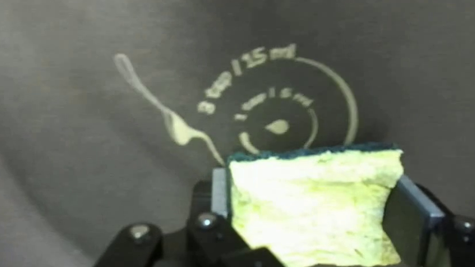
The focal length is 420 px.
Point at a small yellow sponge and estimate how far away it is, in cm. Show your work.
Position in the image: (308, 195)
Edges: (314, 152), (322, 263)
Size in the image = √((322 - 314)² + (263 - 152)²) = 111 px
True size ≈ 4.3 cm
Depth = focal length × true size / size in the image = 420 × 4.3 / 111 = 16.3 cm
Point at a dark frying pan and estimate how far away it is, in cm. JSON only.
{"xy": [80, 63], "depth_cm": 15.5}
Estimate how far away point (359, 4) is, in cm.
14.0
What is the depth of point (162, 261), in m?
0.112
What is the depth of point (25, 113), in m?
0.167
